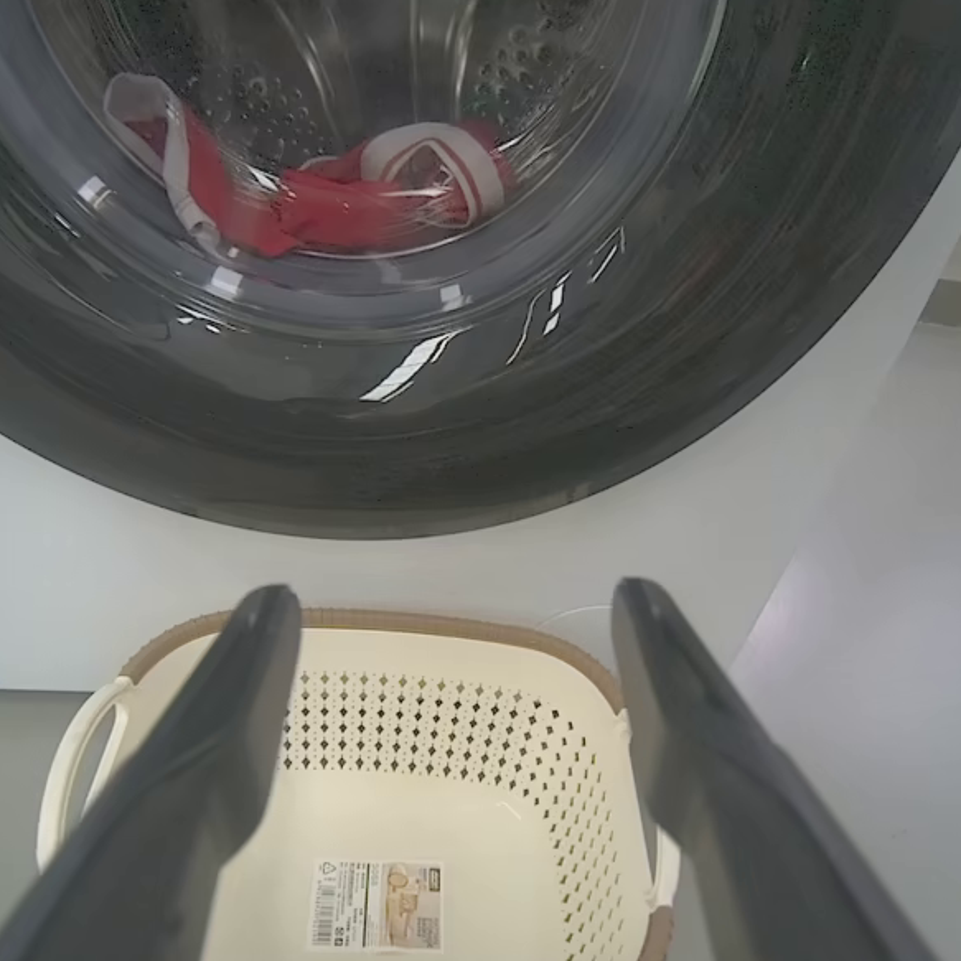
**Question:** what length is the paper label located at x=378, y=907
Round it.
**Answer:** About 3 inches.

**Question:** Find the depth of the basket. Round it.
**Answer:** About 22 inches.

